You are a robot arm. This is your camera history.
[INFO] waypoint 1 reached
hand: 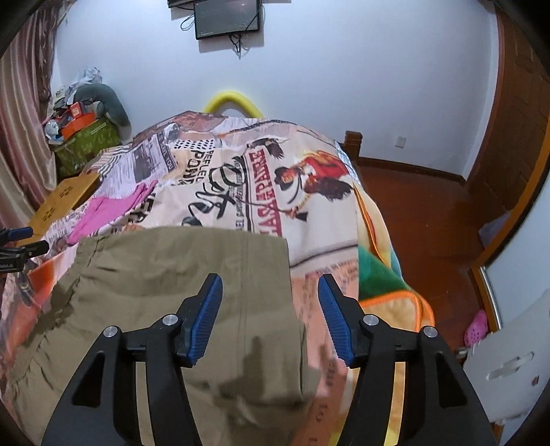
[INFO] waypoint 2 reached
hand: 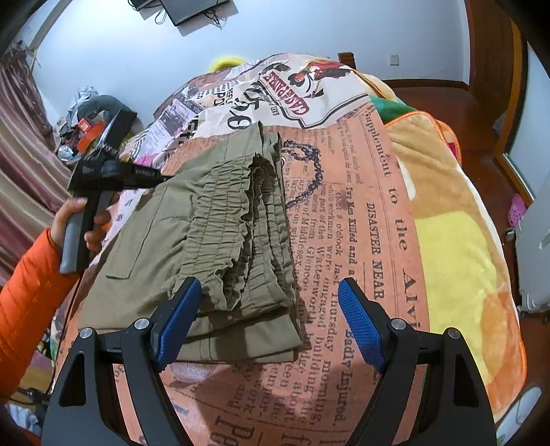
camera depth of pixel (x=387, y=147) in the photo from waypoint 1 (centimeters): 136.6
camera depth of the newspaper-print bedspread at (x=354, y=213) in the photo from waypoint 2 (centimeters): 20.7
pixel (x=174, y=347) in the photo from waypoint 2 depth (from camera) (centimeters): 7.0
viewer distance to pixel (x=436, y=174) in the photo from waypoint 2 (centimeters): 20.1
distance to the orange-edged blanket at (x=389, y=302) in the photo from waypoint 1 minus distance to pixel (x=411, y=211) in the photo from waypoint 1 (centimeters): -92.8
